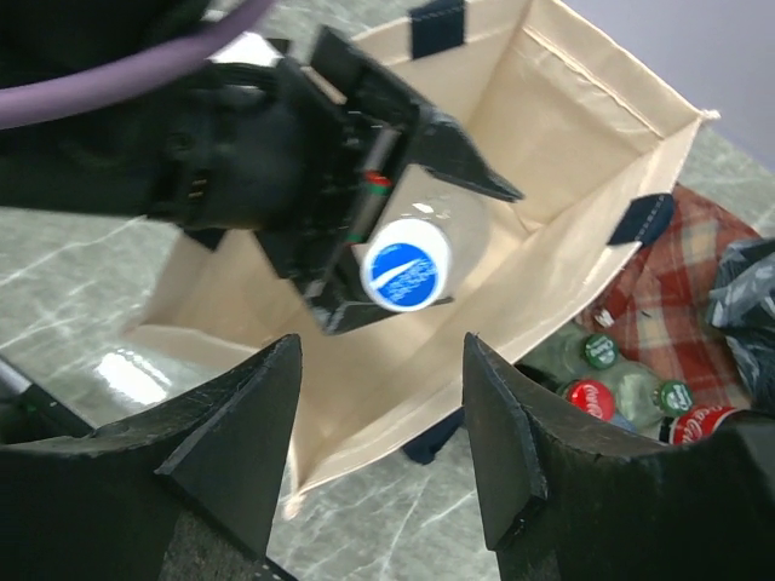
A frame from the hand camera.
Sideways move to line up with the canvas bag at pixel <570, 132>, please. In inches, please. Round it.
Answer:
right by 5 in
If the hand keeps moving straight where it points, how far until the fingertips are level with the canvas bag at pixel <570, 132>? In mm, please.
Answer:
244 mm
